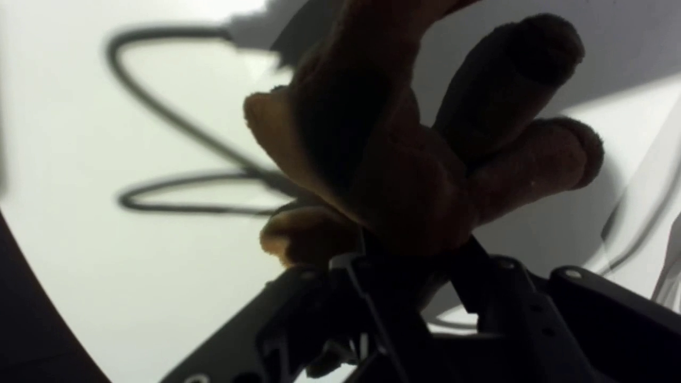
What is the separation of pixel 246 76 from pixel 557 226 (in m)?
0.178

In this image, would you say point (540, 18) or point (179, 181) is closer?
point (540, 18)

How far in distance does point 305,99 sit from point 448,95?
0.074 m

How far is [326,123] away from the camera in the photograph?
0.134m

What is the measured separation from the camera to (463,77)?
17.0 cm

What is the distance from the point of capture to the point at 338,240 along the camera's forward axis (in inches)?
7.09

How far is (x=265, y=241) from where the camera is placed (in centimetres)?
19.6

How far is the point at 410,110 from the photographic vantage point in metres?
0.133

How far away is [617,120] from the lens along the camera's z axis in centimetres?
18.4

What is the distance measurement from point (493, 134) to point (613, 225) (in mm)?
114

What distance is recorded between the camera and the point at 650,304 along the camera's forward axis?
4.17 inches

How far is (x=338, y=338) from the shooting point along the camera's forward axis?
0.401ft

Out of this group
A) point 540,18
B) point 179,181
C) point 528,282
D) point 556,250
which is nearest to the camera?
point 528,282

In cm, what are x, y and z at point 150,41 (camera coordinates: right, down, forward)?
(-8.2, -6.5, 16.7)

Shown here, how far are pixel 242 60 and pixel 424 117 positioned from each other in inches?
3.39

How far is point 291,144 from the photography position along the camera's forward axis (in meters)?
0.143

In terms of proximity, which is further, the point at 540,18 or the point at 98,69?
the point at 98,69

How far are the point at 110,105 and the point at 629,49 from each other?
0.763 ft

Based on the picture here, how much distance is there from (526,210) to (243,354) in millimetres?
170

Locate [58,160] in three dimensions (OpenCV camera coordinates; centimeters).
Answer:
(-13.9, -1.6, 19.2)

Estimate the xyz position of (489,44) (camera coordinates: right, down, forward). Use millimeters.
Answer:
(60, -61, 161)

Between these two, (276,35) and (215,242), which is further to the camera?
(215,242)

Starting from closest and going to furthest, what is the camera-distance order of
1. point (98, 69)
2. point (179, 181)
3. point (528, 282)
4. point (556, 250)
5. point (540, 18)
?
point (528, 282)
point (540, 18)
point (98, 69)
point (179, 181)
point (556, 250)
